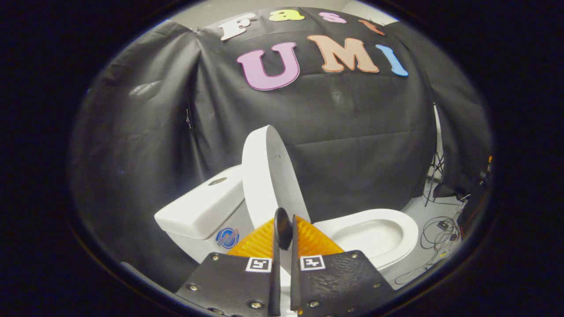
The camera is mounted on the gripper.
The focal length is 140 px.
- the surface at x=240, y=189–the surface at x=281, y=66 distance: 69.6 cm
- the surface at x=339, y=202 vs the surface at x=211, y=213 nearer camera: the surface at x=211, y=213
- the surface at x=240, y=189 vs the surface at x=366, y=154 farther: the surface at x=366, y=154
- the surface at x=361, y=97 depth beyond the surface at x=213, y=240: 42.7 cm
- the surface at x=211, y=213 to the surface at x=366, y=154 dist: 71.0 cm
